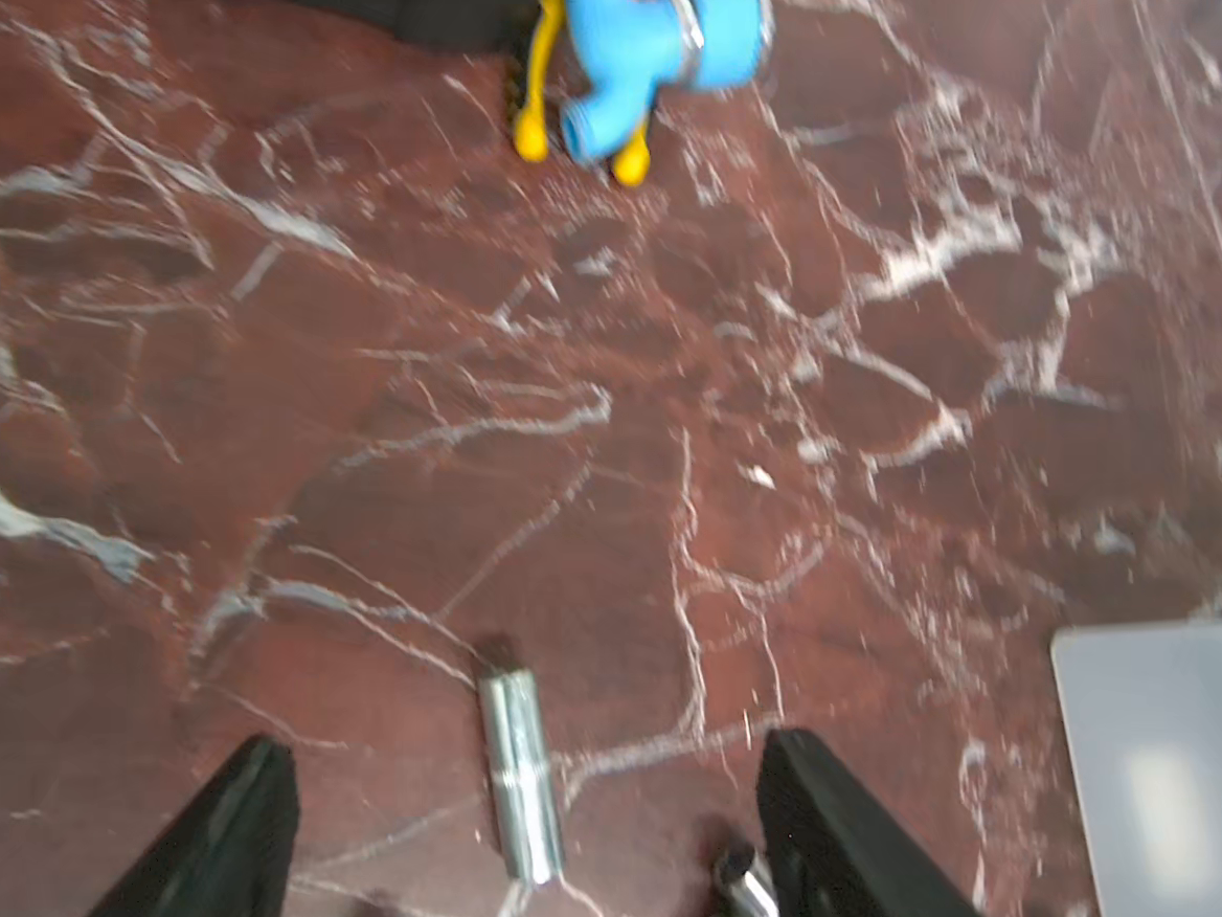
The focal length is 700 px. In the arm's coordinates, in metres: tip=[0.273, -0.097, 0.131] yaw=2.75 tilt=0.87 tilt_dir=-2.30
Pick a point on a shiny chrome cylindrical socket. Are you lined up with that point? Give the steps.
Shiny chrome cylindrical socket: pixel (518, 750)
Where the gripper would land if lowered vertically: (374, 691)
Gap right in the picture ≈ 0.037 m
Gap up in the picture ≈ -0.014 m
Picture right, in the arm's axes = (cos(yaw), sin(yaw)) = (cos(2.75), sin(2.75)) = (-0.924, 0.382)
Picture up, in the arm's axes = (-sin(yaw), cos(yaw)) = (-0.382, -0.924)
Move = gap right * picture right + gap up * picture up = 0.037 * (-0.924, 0.382) + (-0.014) * (-0.382, -0.924) = (-0.029, 0.027) m
Target = tip + move = (0.273, -0.097) + (-0.029, 0.027) = (0.244, -0.070) m
Length of the move = sqrt((-0.029)^2 + 0.027^2) = 0.040 m
Lined up (within 0.02 m)? 0.040 >= 0.02, so no
